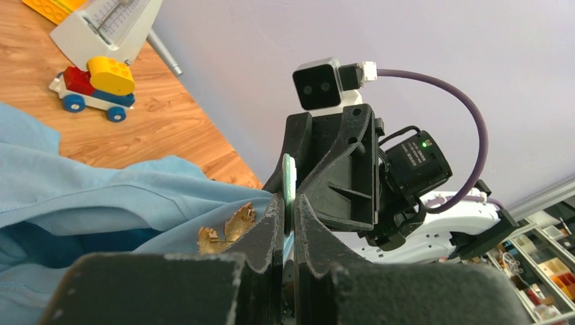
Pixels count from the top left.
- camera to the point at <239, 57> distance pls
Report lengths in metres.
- 0.76 metres
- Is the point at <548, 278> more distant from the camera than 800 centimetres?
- No
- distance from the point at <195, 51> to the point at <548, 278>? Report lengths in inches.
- 196 inches
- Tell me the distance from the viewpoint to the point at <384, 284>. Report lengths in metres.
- 0.03 metres
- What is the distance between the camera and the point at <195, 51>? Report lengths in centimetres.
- 77 centimetres
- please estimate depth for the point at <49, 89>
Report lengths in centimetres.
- 43 centimetres
